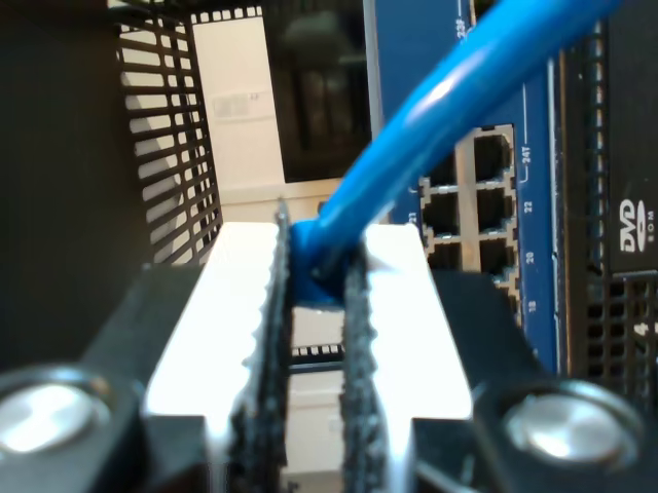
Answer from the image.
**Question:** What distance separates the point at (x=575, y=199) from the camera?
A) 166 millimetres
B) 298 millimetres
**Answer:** A) 166 millimetres

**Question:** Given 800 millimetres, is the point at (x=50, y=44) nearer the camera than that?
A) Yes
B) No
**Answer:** A) Yes

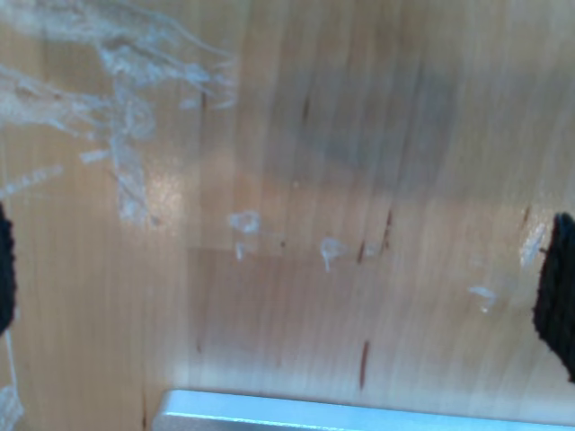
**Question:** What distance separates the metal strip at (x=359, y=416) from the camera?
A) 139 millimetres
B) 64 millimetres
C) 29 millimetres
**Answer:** A) 139 millimetres

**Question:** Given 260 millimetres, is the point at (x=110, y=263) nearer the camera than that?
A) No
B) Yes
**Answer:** B) Yes

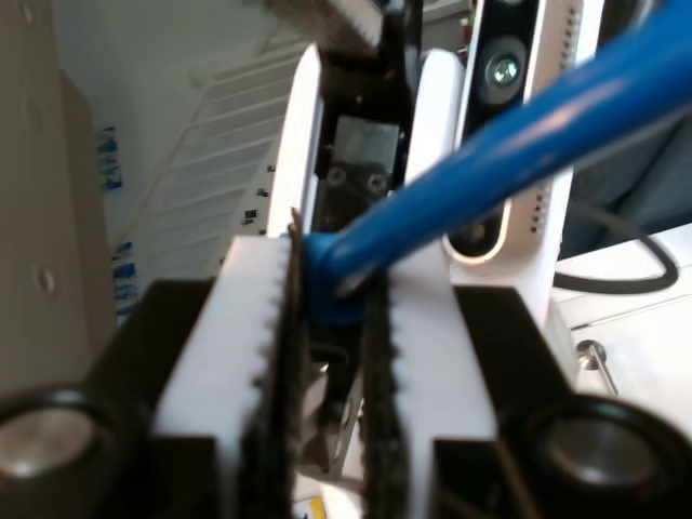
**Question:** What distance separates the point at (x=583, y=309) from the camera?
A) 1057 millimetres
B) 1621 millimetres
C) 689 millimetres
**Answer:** B) 1621 millimetres

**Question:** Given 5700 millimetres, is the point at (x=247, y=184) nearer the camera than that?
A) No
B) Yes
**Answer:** B) Yes

